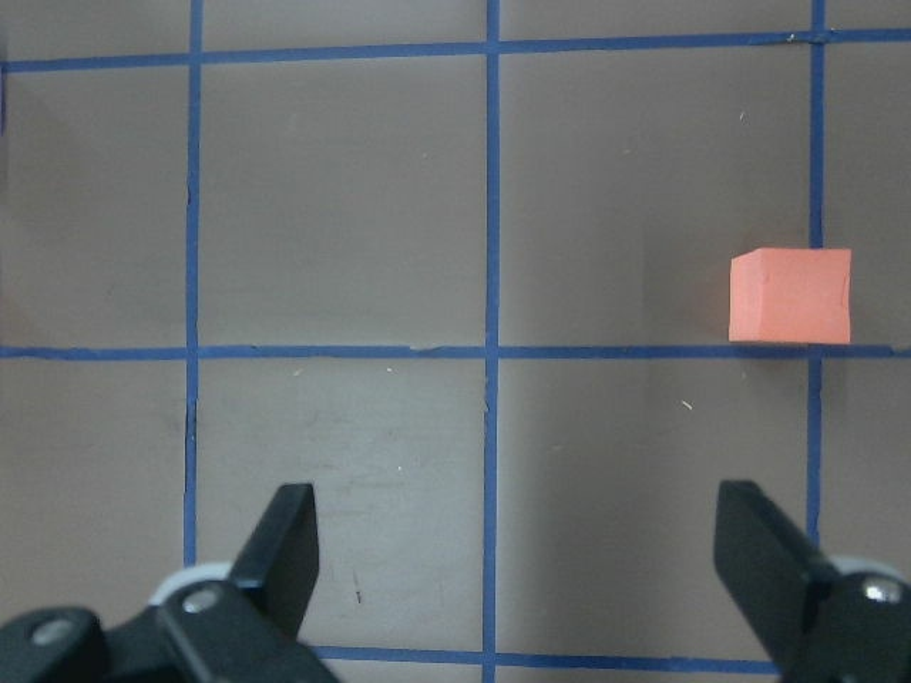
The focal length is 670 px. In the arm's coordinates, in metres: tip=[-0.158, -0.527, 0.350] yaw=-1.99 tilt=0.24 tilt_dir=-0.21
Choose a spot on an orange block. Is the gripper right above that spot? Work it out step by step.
Orange block: pixel (789, 292)
Where the gripper would land: (519, 401)
Gap right in the image ≈ 0.181 m
Gap up in the image ≈ 0.074 m
Image right, in the arm's axes = (cos(yaw), sin(yaw)) = (cos(-1.99), sin(-1.99)) = (-0.407, -0.913)
Image up, in the arm's axes = (-sin(yaw), cos(yaw)) = (0.913, -0.407)
Move = gap right * image right + gap up * image up = 0.181 * (-0.407, -0.913) + 0.074 * (0.913, -0.407) = (-0.006, -0.195) m
New position = tip + move = (-0.158, -0.527) + (-0.006, -0.195) = (-0.164, -0.722) m
Distance to move = sqrt((-0.006)^2 + (-0.195)^2) = 0.195 m
Lined up (within 0.02 m)? 0.195 >= 0.02, so no
